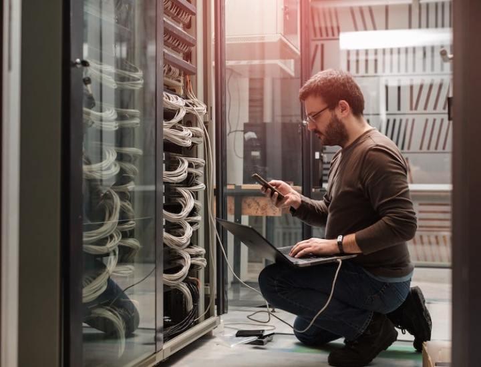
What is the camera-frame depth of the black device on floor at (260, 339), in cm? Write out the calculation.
Opposite edges: (246, 343), (274, 334)
Real size across the line of sight ~ 14.2 cm
Size in pixels = sqrt((274 - 246)**2 + (343 - 334)**2) = 29 px
Focal length ~ 610 px
Distance from the camera = focal length * real size / size in pixels = 610 * 14.2 / 29 = 298.7 cm
